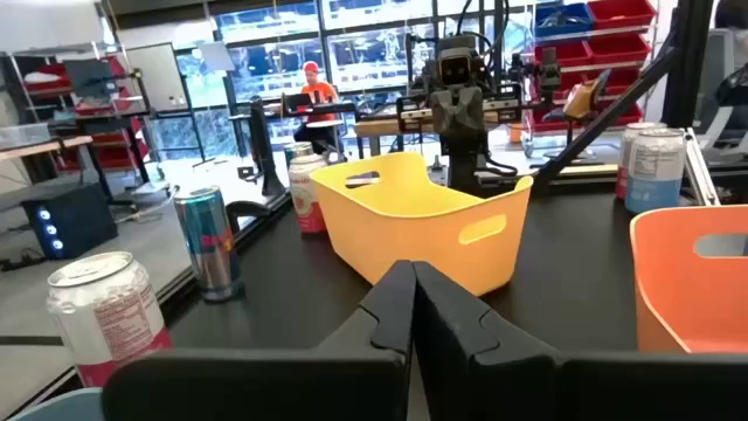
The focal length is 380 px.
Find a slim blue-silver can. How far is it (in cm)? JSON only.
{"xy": [209, 239], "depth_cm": 44.5}
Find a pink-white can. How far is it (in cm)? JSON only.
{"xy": [108, 310], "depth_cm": 27.5}
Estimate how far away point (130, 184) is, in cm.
383.9
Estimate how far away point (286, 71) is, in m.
3.946
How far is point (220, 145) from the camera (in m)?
4.220
